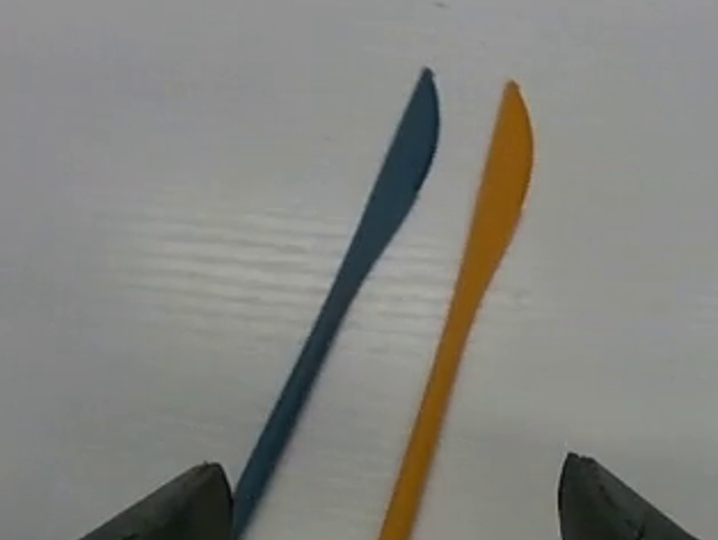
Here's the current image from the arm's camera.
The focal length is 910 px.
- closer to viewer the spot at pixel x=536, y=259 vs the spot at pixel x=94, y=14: The spot at pixel x=536, y=259
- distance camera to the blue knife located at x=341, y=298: 28.2 centimeters
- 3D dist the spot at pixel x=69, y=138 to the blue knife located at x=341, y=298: 10.7 centimeters
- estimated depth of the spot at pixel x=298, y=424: 28.3 centimeters
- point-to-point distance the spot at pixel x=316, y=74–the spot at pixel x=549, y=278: 9.6 centimeters
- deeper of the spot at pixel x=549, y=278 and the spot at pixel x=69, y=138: The spot at pixel x=69, y=138
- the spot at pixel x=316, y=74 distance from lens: 28.9 centimeters
